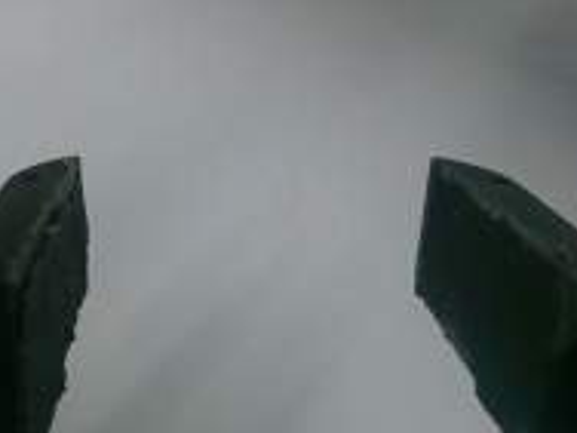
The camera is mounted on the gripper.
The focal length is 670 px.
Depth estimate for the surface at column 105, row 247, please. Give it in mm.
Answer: Roughly 207 mm.
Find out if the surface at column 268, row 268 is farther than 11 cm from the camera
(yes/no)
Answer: Yes.
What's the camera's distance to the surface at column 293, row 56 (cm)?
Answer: Around 27.6 cm.
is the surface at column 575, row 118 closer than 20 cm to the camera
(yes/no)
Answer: No.
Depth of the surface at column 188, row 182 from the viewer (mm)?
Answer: The camera is 229 mm from the surface at column 188, row 182.
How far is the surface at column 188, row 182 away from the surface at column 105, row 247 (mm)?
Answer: Close to 38 mm.
